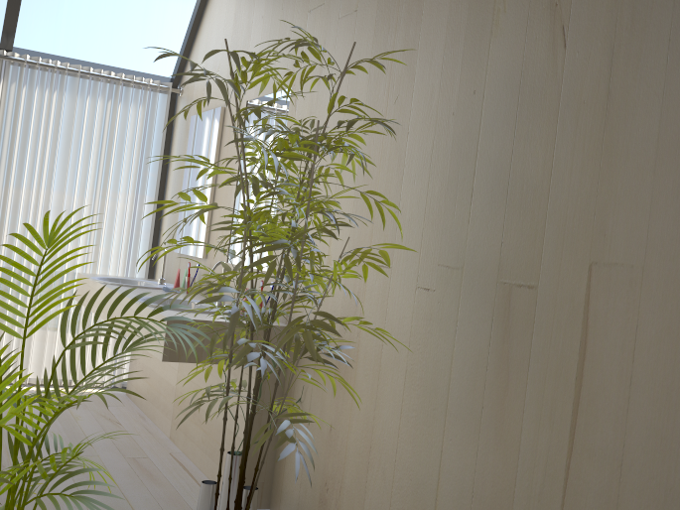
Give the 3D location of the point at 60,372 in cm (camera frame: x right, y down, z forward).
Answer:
(-181, 76, 579)

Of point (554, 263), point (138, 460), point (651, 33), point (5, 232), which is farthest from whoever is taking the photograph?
point (5, 232)

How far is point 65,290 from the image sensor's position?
2.23 metres

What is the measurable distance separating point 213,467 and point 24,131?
2.74 metres

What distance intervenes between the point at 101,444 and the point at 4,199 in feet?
6.29

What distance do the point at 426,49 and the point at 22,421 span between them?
169cm

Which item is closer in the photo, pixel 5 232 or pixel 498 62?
pixel 498 62

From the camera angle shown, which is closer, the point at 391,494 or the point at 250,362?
the point at 250,362

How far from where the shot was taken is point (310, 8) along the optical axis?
156 inches

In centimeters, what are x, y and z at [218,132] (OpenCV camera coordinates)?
(-69, -70, 501)

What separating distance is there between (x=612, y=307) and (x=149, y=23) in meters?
14.9

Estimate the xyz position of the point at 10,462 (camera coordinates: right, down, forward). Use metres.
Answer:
(-1.47, 0.93, 4.02)

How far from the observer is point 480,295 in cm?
249

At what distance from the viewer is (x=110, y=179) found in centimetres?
586

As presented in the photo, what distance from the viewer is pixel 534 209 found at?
7.54ft

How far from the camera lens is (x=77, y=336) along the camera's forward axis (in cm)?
228

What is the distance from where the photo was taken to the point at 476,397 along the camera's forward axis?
2.45 meters

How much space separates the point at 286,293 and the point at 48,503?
1693 millimetres

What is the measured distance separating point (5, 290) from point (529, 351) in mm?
4244

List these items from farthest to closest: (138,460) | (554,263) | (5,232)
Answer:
1. (5,232)
2. (138,460)
3. (554,263)

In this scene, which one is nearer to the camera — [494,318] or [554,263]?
[554,263]

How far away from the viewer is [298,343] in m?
2.42

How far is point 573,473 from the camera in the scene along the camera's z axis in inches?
81.2
